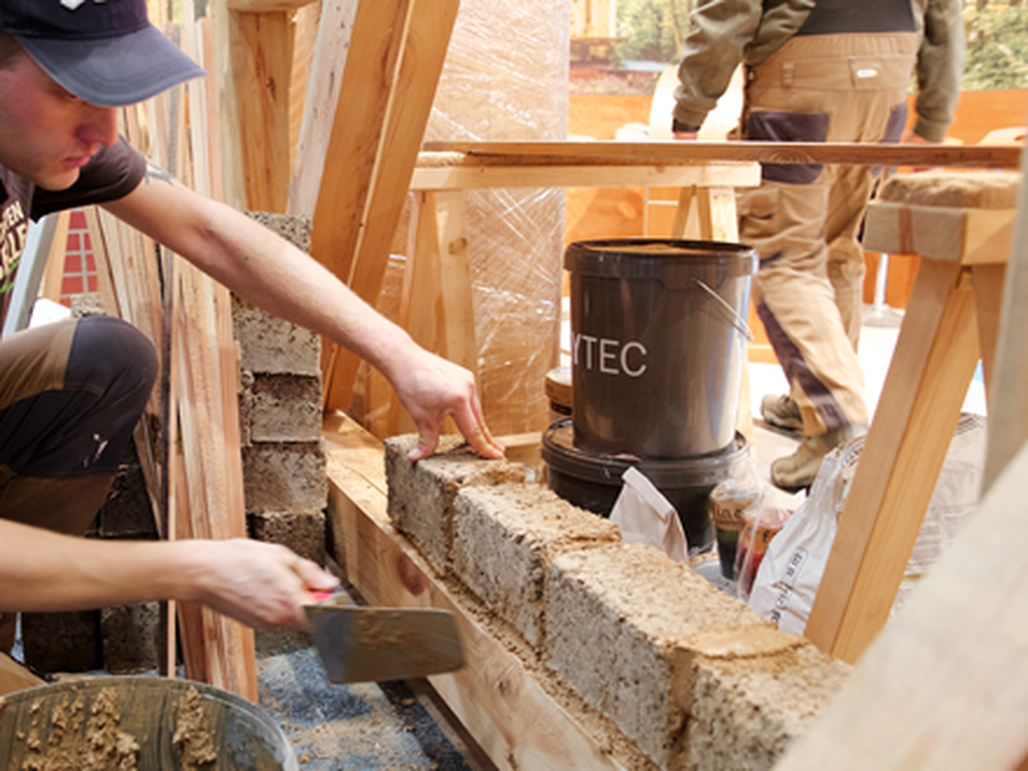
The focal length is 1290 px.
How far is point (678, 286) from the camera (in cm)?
195.4
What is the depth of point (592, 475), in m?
2.080
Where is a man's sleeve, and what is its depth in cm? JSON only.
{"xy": [940, 40], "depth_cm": 274.1}
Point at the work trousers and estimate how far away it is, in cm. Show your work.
Location: (821, 209)
Edge pixels: (807, 433), (830, 36)
Span in pixels = √((830 − 807)² + (433 − 36)²) = 398 px
True span ≈ 80.2 cm
Depth = focal length × true span / span in pixels = 1290 × 80.2 / 398 = 259.9 cm
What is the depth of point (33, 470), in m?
1.670
